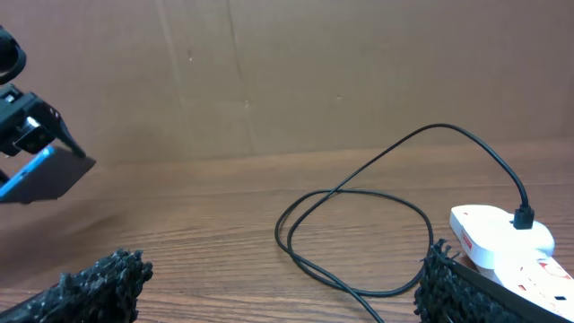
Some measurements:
How far in front of the tool tip does the plug at column 523, row 215 sit along the approach axis, ignoring sideways offset?
15.1 cm
Lateral offset direction of the plug at column 523, row 215 relative to the TCP: left or right?
Right
Which side of the fingers is the socket at column 493, row 228 on, and how far over?
20.2 cm to the right
tcp to the socket at column 493, row 228 along the approach axis, how far
15.7 cm
